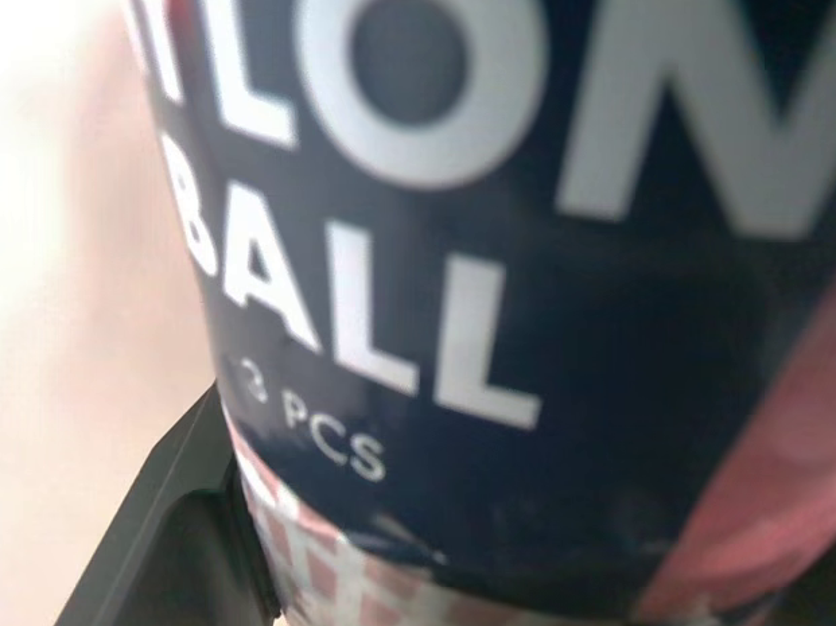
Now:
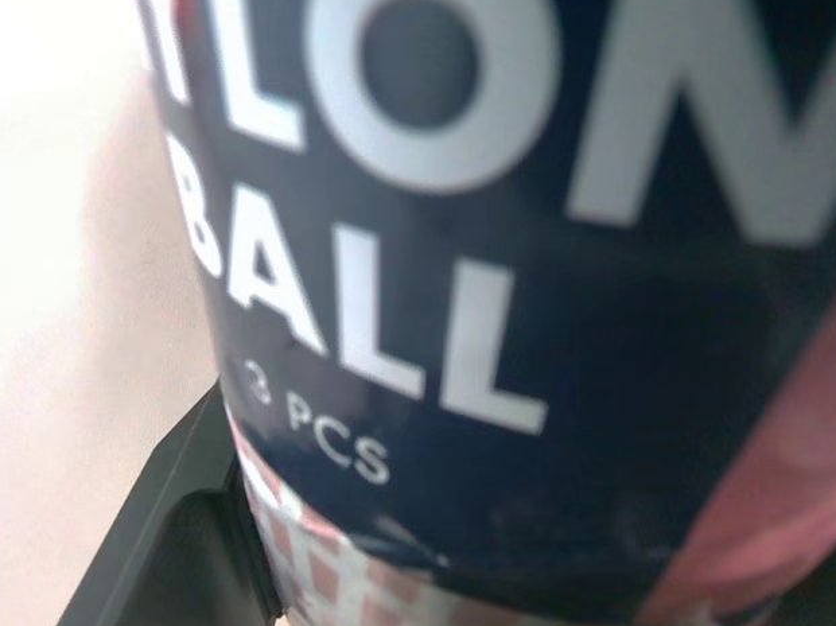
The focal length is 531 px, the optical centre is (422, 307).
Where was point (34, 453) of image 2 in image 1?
[35, 437]
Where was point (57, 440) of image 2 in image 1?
[57, 424]
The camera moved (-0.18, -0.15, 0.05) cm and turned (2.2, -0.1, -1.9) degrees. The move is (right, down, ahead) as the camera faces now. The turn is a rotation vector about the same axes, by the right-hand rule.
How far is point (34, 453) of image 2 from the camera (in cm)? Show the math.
Same point in image 1: (35, 437)
Lens distortion: small
With the camera's turn undone = (35, 437) rotated by (-2.2, 0.1, 1.9) degrees = (28, 446)
Shift in y = 446 - 453 = -7 px, too small to triangulate
Depth by eye ≈ 12.1 cm
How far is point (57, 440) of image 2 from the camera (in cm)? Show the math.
Same point in image 1: (57, 424)
Lens distortion: small
With the camera's turn undone = (57, 424) rotated by (-2.2, 0.1, 1.9) degrees = (51, 433)
Shift in y = 433 - 440 = -7 px, too small to triangulate
Depth by eye ≈ 12.2 cm
